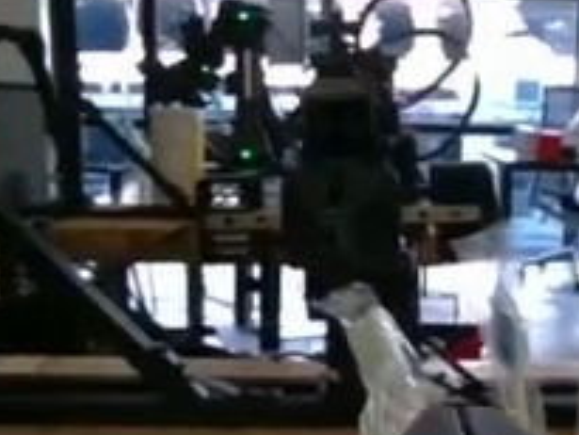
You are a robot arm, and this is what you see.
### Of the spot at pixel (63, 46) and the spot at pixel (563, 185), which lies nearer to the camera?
spot at pixel (63, 46)

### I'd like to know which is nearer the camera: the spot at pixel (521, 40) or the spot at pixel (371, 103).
spot at pixel (371, 103)

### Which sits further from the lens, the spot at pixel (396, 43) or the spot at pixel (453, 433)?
spot at pixel (396, 43)

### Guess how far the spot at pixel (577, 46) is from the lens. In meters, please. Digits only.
4.51

